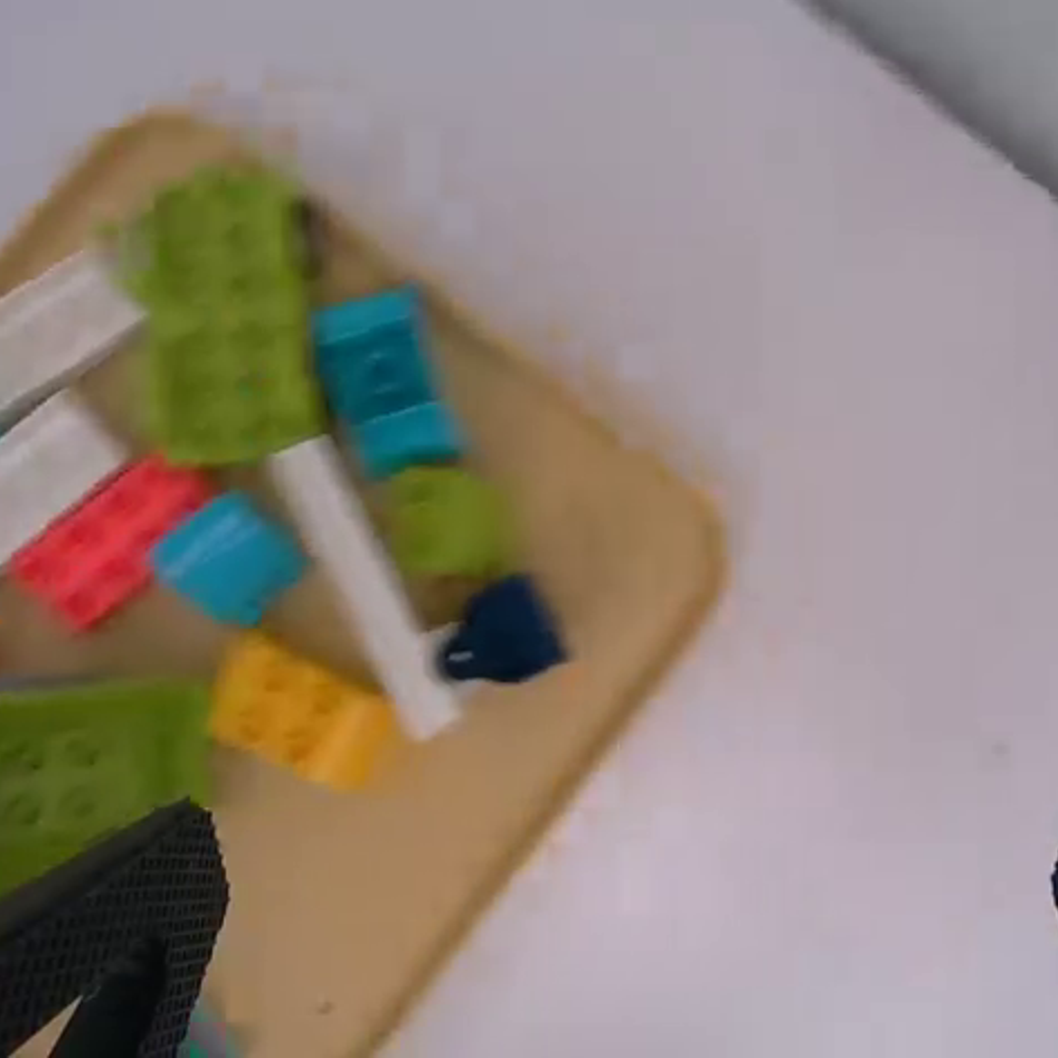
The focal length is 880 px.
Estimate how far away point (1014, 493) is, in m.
0.323
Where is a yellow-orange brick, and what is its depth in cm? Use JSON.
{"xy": [303, 710], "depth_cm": 28.1}
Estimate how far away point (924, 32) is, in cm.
34.0
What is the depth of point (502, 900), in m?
0.301
